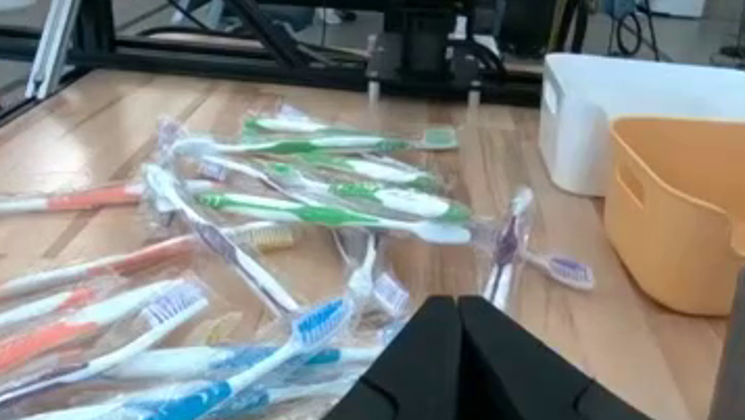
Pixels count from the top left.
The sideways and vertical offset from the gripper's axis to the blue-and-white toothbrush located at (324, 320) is 41 mm left and 95 mm down.
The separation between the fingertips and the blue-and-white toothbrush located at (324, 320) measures 195 mm.
